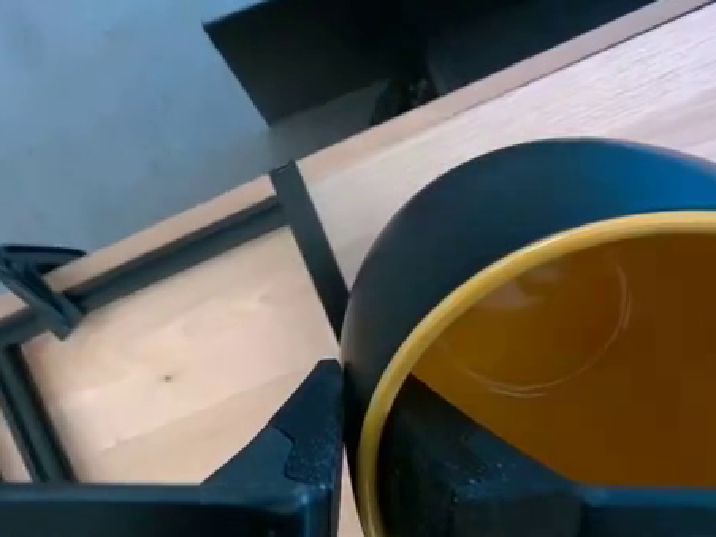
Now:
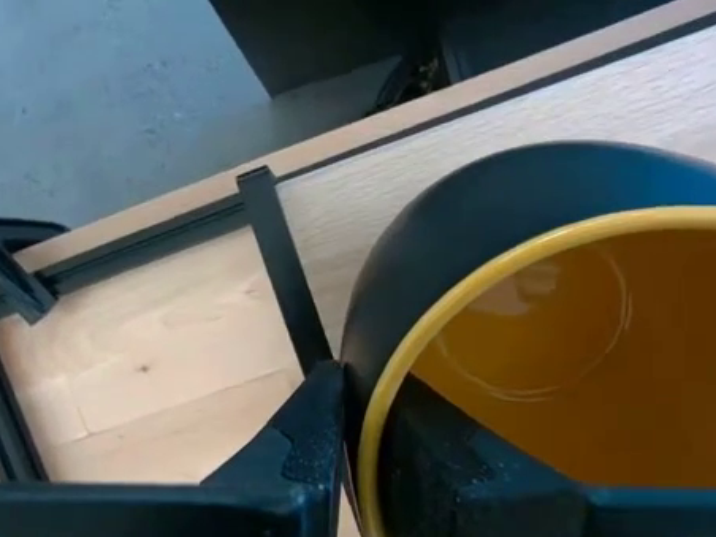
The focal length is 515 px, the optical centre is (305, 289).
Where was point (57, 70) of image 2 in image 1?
[62, 112]
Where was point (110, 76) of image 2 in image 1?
[112, 115]
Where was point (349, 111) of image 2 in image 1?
[344, 132]
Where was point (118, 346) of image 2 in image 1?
[142, 357]
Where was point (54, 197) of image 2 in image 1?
[63, 233]
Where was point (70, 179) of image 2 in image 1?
[78, 215]
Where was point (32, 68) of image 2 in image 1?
[38, 112]
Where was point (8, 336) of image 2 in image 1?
[39, 354]
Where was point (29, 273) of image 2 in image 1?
[58, 292]
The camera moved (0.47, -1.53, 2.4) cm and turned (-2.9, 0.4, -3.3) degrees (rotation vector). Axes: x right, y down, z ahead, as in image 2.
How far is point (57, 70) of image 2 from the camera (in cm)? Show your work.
In image 1: (62, 112)
Lens distortion: small
With the camera's turn undone = (62, 112) rotated by (2.9, -0.4, 3.3) degrees = (64, 67)
Parallax in x = 64 - 57 = 7 px, too small to triangulate
Depth by eye ~ 116.3 cm
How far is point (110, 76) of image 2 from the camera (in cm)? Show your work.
In image 1: (112, 115)
Lens distortion: small
With the camera's turn undone = (112, 115) rotated by (2.9, -0.4, 3.3) degrees = (115, 74)
Parallax in x = 115 - 110 = 5 px, too small to triangulate
Depth by eye ~ 115.6 cm
